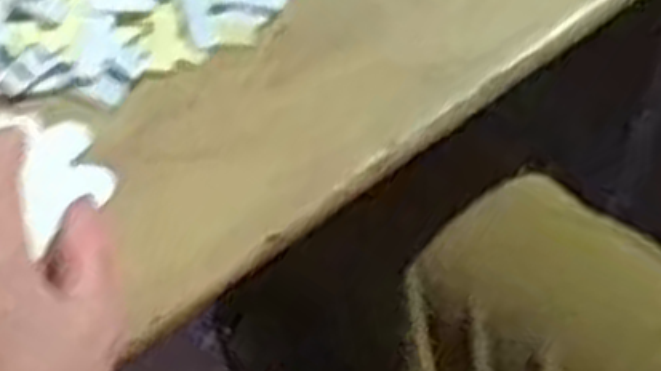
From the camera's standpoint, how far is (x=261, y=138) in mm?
496

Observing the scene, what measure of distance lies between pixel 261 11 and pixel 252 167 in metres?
0.07

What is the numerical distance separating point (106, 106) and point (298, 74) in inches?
3.07

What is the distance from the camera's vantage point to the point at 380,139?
496 millimetres

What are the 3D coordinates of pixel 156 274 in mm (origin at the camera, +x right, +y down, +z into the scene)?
(-63, 32, 459)

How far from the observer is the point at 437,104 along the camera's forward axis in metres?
0.51

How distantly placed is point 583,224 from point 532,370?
7.4cm

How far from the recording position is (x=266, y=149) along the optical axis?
1.615 ft

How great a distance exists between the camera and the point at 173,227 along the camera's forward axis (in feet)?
1.54

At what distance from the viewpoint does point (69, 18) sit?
0.51 meters

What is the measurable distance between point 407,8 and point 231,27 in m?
0.07

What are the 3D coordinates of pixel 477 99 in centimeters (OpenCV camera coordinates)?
(5.7, -3.3, 51.1)

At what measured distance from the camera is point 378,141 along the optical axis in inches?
19.50

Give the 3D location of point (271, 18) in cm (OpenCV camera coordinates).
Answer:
(-2.4, -6.8, 52.5)

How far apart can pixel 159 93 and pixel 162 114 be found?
0.01 m

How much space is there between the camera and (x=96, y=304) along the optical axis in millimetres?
427

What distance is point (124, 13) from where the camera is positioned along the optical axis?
0.52 m
